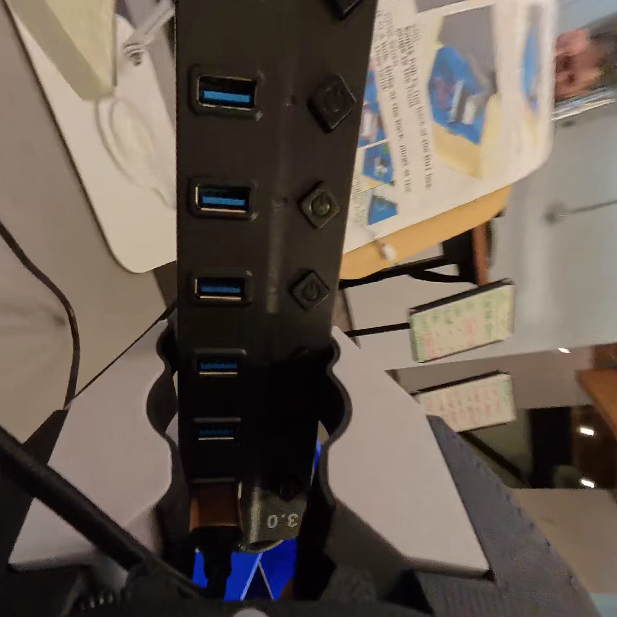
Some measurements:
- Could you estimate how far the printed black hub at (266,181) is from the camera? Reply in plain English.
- Roughly 0.101 meters from the viewpoint.
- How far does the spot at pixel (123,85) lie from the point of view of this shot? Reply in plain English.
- Maybe 0.375 meters.
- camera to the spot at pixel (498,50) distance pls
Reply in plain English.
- The camera is 0.391 meters from the spot at pixel (498,50).
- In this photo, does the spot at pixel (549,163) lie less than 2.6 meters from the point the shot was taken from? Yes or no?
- No
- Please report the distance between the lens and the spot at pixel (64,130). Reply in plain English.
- The spot at pixel (64,130) sits about 0.295 meters away.
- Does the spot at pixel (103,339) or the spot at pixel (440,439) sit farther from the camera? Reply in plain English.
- I'd go with the spot at pixel (103,339).
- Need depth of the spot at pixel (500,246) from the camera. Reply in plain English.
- Its depth is about 4.335 meters.
